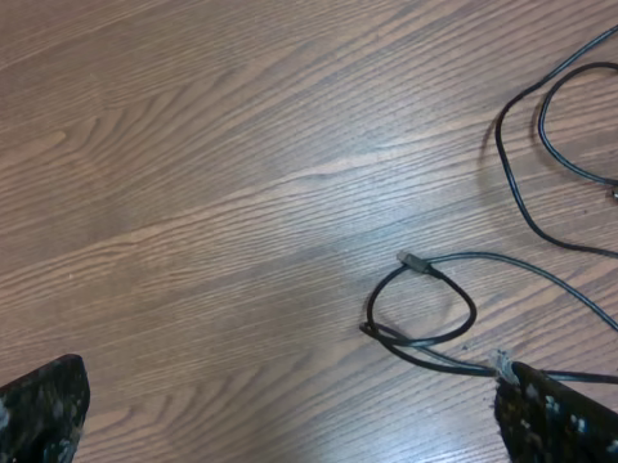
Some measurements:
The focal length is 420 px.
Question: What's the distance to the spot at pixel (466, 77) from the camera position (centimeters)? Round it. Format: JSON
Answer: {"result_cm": 39}

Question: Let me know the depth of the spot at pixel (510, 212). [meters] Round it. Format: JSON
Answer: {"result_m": 0.38}

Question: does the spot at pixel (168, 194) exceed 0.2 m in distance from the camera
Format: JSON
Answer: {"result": true}

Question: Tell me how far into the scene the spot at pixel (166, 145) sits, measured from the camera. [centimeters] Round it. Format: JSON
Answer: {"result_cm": 41}

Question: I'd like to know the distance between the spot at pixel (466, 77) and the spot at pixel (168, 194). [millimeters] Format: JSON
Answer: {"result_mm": 305}

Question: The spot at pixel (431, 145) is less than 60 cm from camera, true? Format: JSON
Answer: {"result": true}

